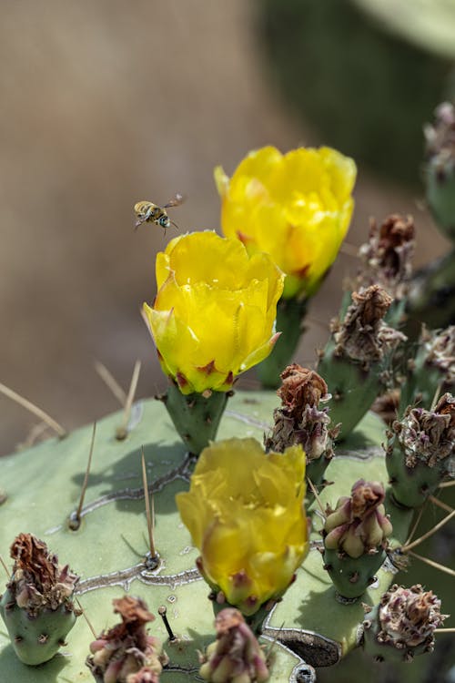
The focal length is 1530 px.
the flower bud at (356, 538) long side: 0.040 m
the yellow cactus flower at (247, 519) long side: 0.055 m
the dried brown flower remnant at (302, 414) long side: 0.035 m
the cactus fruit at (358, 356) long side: 0.061 m
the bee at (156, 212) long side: 0.019 m
